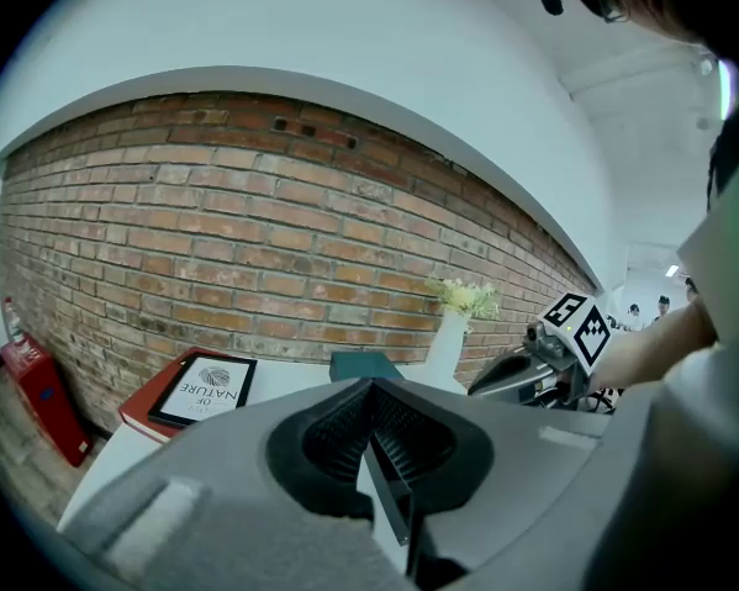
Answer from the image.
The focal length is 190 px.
Distance of point [478, 151] from the lens (inches)? Tell me briefly.
Estimated at 15.0in.
distance from camera to point [411, 272] (inches)? Tell me briefly.
Maybe 21.8in.
Compute the depth of point [433, 318] in camera coordinates. Give it in inches. Tell me briefly.
Roughly 24.5in from the viewpoint.
From this vantage point, how far off is point [336, 336] (inches)? Tell me briefly.
It's roughly 20.6in from the lens.
Say the depth of point [204, 251]. Give it in inches. Tell me briefly.
About 14.4in.
Quick one: depth of point [428, 204] (inches)? Tell me briefly.
I'd estimate 20.6in.
